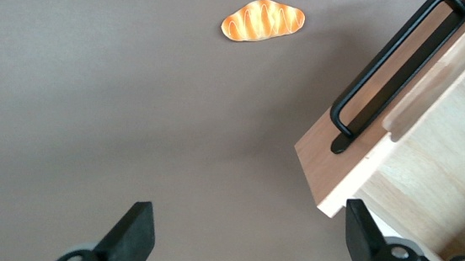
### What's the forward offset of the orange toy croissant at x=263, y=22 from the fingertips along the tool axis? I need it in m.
0.392m

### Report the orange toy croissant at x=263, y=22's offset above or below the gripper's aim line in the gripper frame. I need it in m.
up 0.092m

